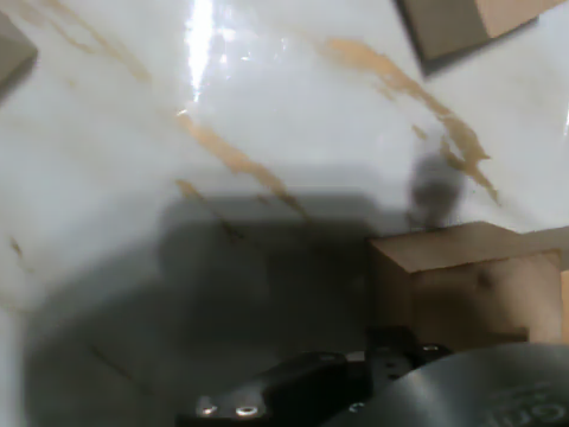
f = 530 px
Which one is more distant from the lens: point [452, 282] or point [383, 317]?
point [383, 317]
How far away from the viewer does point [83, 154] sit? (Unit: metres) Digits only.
0.237
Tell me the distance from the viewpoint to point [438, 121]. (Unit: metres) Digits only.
0.253
